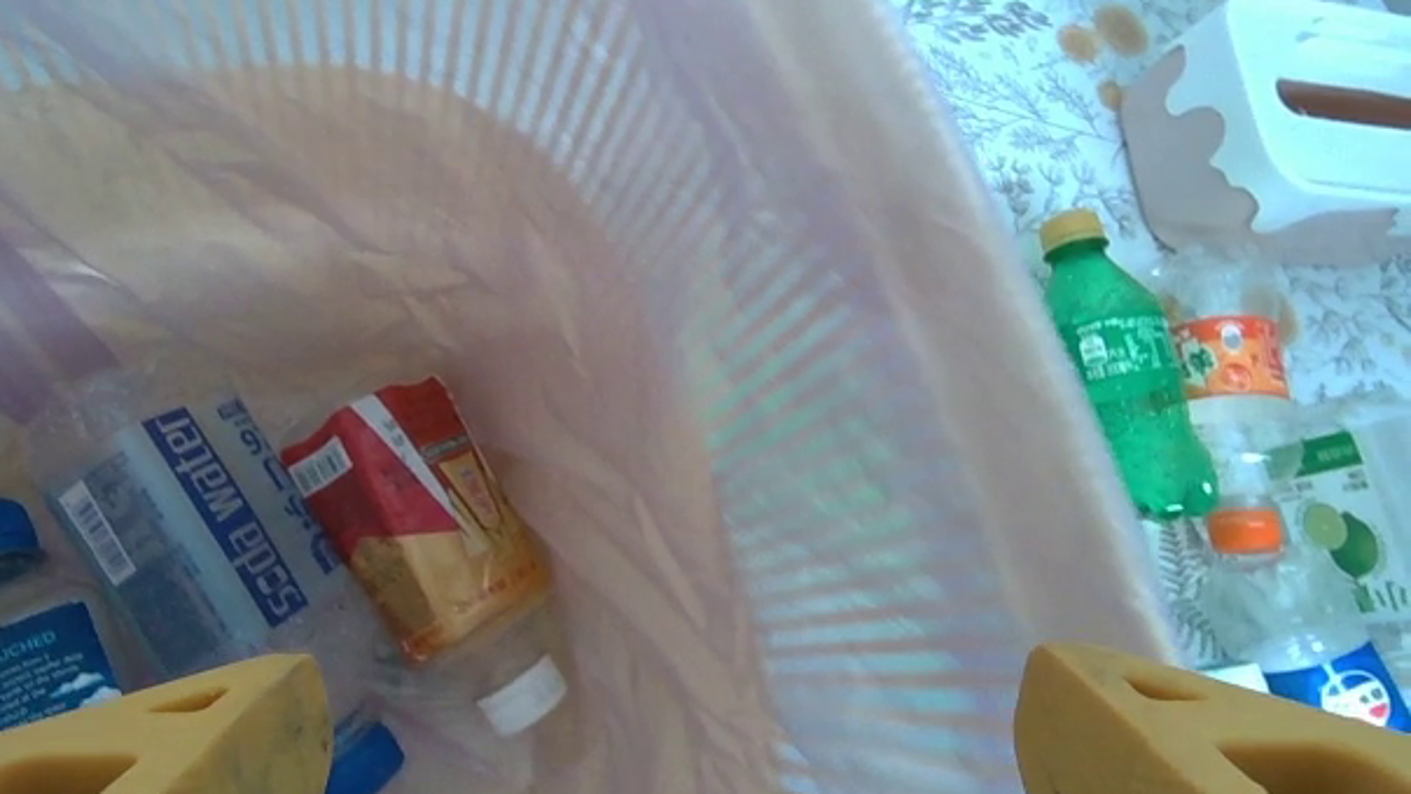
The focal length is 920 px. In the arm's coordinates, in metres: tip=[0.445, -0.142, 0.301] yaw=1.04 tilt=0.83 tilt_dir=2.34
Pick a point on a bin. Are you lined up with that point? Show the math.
Bin: at (804, 493)
Where the gripper would land, going straight down: (480, 690)
Offset right in the picture ≈ 0.036 m
Offset up in the picture ≈ 0.030 m
Picture right, in the arm's axes = (cos(yaw), sin(yaw)) = (cos(1.04), sin(1.04)) = (0.506, 0.862)
Picture up, in the arm's axes = (-sin(yaw), cos(yaw)) = (-0.862, 0.506)
Move = offset right · picture right + offset up · picture up = 0.036 · (0.506, 0.862) + 0.030 · (-0.862, 0.506) = (-0.008, 0.046) m
New position = tip + move = (0.445, -0.142) + (-0.008, 0.046) = (0.437, -0.096) m
Length of the move = √((-0.008)² + 0.046²) = 0.047 m
Lined up (within 0.02 m)? 0.047 ≥ 0.02, so no
